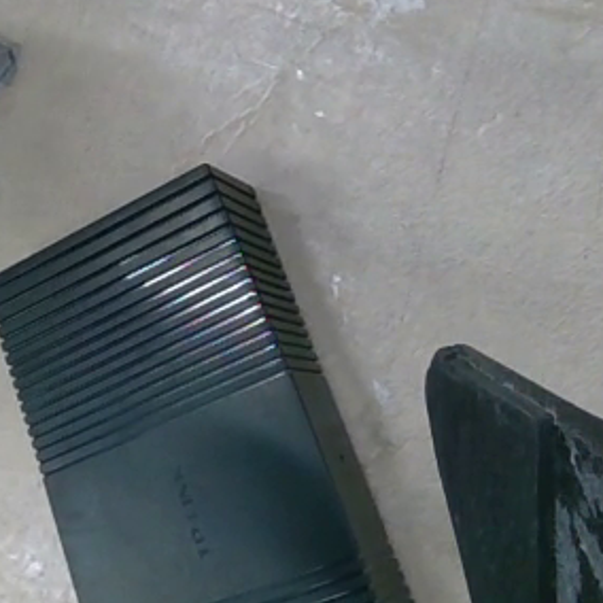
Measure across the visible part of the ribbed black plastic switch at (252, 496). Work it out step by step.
True size: about 6.7 cm
Edges: (70, 567), (353, 457)
Size in the image = sqrt((353 - 70)^2 + (567 - 457)^2) = 304 px
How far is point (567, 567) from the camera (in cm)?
9.6
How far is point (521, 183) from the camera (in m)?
0.202
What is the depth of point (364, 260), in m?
0.214
